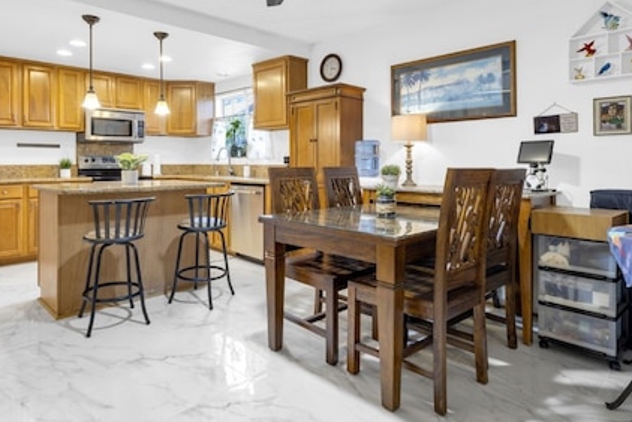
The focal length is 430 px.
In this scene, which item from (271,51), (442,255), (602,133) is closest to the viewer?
(442,255)

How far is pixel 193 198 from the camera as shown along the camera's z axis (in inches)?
128

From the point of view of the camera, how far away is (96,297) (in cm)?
287

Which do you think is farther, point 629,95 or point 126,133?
point 126,133

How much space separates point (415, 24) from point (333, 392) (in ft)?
10.2

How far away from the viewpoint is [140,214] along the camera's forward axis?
319 centimetres

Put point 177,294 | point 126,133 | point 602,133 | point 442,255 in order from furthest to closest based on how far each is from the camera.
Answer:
point 126,133 → point 177,294 → point 602,133 → point 442,255

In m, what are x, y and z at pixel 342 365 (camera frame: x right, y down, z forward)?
(0.13, 0.82, 2.44)

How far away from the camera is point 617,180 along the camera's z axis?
2.98 m

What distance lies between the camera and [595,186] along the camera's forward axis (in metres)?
3.06

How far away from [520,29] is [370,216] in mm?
1943

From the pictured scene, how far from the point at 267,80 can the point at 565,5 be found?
9.31 feet

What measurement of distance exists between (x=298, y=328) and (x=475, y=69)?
2.40 metres

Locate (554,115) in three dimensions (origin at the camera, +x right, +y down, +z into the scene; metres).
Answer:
(1.65, -0.68, 3.18)

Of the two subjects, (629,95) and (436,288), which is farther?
(629,95)

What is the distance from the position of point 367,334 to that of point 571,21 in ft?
8.24

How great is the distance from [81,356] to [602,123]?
3504mm

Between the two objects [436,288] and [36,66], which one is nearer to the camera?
[436,288]

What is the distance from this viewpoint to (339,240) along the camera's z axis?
2.19 metres

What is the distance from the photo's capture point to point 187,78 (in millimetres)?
5614

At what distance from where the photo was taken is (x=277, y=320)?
253 cm

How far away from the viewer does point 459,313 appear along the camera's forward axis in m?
2.13

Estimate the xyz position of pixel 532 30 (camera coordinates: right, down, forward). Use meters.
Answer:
(1.55, -1.32, 3.21)
